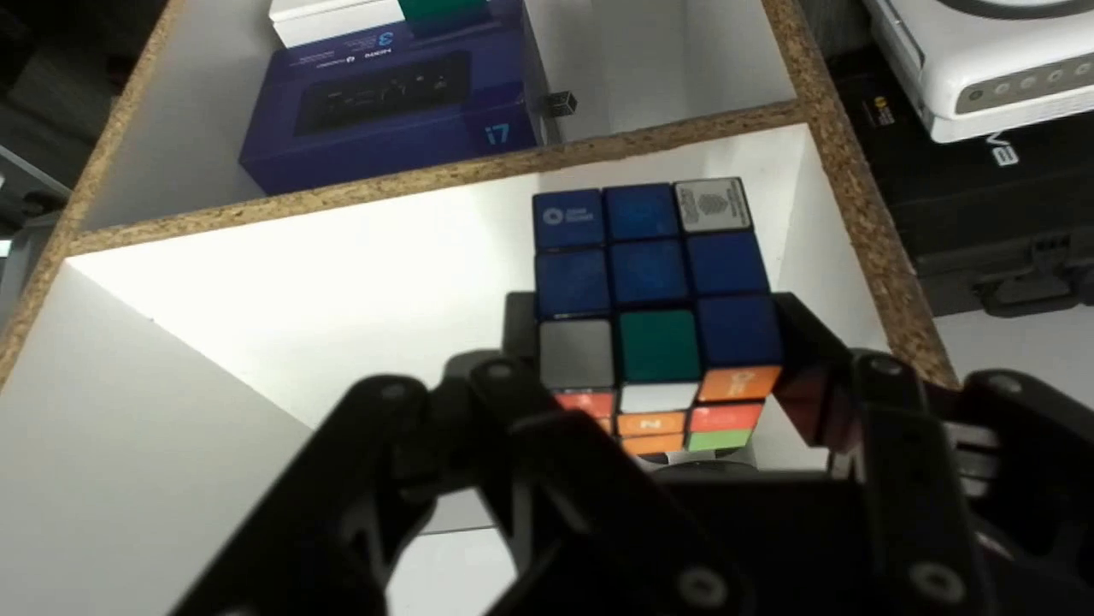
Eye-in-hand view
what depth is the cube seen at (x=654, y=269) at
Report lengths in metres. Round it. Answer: 0.16 m, roughly.
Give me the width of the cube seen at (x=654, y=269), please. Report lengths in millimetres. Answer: It measures about 19 mm.
